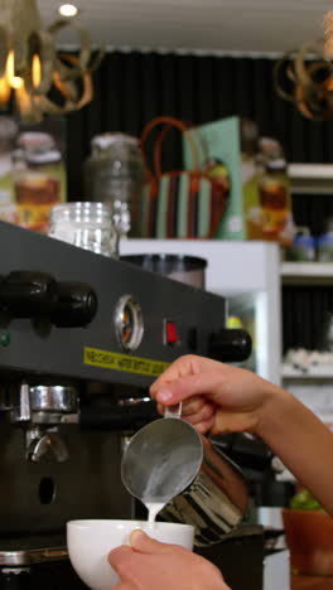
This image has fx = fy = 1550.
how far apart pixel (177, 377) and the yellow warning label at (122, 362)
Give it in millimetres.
Just about 72 mm.
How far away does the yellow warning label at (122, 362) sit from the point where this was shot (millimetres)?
1639 mm.
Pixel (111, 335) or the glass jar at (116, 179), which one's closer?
It looks like pixel (111, 335) is nearer.
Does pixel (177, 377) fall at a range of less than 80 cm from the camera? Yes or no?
no
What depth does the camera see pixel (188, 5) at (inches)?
Approximately 136 in.
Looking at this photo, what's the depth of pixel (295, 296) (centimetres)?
Maybe 368 cm.
